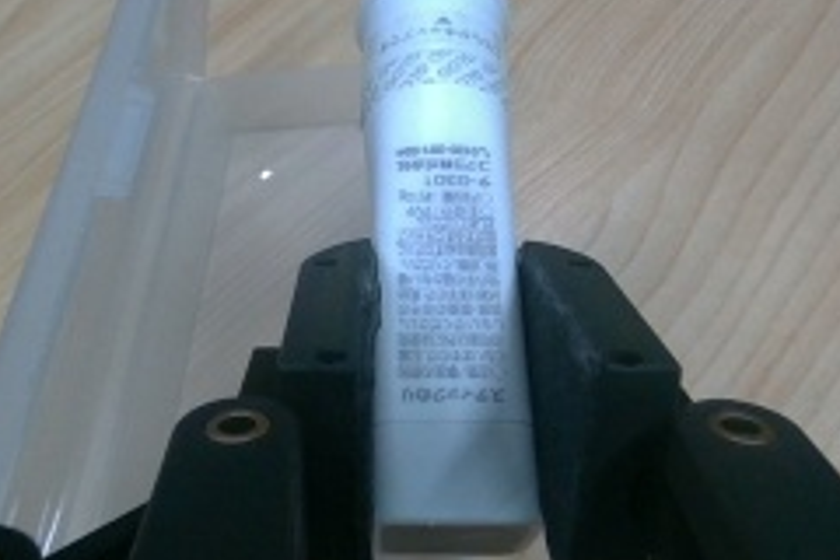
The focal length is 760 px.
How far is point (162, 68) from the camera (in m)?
0.13
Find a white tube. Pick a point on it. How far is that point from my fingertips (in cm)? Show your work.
Where the fingertips would meet: at (439, 334), depth ≈ 11.4 cm
White tube: at (449, 267), depth ≈ 9.9 cm
Forward = object depth − fingertip depth = 9.9 − 11.4 = -1.5 cm
Right of the fingertips ≈ 0.0 cm
Down from the fingertips ≈ -1.0 cm
Distance = √(forward² + right² + down²) = √((-1.5)² + 0.0² + (-1.0)²) = 1.8 cm
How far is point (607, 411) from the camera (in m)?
0.07
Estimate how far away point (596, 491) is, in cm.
7.8
